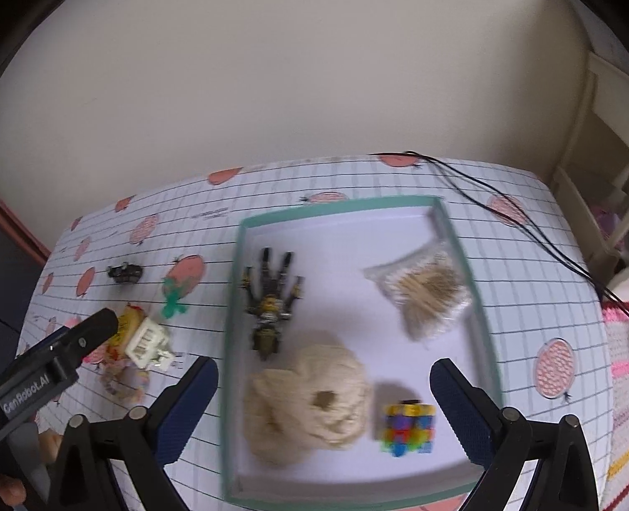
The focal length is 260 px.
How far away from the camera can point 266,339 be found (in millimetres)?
201

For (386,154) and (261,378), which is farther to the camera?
(386,154)

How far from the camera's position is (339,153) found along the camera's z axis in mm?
434

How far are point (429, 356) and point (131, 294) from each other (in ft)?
1.280

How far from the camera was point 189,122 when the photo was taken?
1.294 feet

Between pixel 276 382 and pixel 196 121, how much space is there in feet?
1.492

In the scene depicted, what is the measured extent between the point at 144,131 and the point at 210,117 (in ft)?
0.538

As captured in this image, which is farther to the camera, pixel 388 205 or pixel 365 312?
pixel 388 205

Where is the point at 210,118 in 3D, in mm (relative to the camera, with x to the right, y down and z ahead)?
(-188, -254, 390)

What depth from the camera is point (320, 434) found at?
0.461 ft

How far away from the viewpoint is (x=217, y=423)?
0.188 m

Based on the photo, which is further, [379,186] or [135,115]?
[135,115]

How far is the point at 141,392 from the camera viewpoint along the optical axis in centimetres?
21.6

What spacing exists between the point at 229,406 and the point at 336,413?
0.108 m

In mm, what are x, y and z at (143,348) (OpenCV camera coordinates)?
(-189, 96, 222)

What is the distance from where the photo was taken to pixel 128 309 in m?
0.259

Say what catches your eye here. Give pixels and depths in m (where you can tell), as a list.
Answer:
- teal-rimmed white box (231, 323): 0.227 m
- knitted pink-and-white cloth (625, 386)
- black cable (525, 224)
- colourful cube (407, 427): 0.137 m

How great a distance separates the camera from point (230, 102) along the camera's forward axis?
0.368 m
